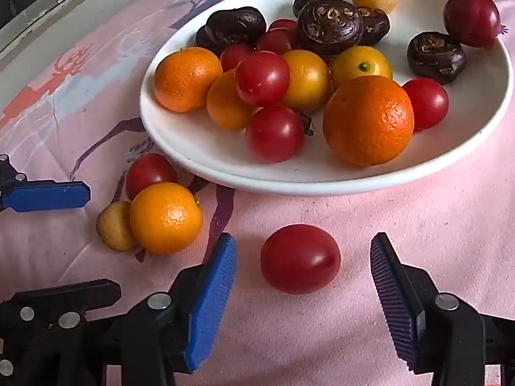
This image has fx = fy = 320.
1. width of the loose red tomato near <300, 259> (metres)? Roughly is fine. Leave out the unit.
0.03
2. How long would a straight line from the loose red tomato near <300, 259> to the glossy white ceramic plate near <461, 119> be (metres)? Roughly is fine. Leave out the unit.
0.12
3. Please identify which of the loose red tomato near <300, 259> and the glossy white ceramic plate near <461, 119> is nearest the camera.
loose red tomato
